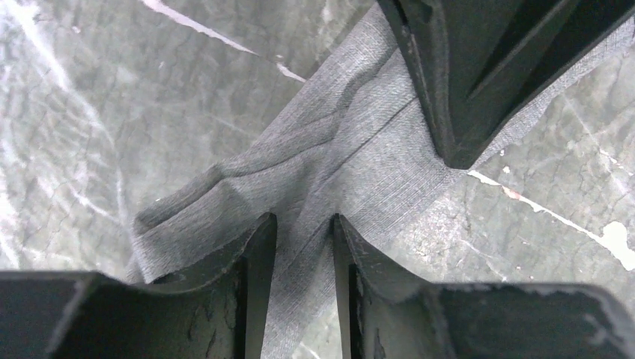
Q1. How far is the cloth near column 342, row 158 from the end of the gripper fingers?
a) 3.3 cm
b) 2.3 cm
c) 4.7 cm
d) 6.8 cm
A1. a

